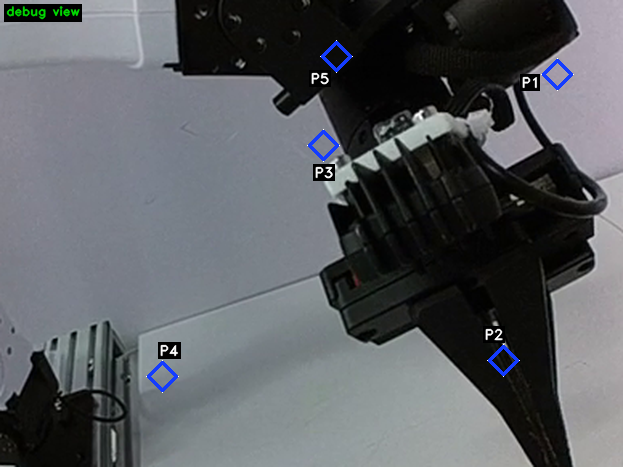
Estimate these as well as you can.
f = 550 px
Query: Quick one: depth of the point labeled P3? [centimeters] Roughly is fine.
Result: approximately 59 centimeters
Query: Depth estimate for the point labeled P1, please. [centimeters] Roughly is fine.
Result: approximately 61 centimeters
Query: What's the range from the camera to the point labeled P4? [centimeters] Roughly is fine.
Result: approximately 58 centimeters
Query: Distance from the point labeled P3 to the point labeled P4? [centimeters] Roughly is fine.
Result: approximately 31 centimeters
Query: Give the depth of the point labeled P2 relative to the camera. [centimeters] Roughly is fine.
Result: approximately 17 centimeters
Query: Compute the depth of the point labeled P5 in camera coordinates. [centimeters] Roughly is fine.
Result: approximately 21 centimeters
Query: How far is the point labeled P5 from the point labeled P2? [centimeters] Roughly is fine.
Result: approximately 13 centimeters
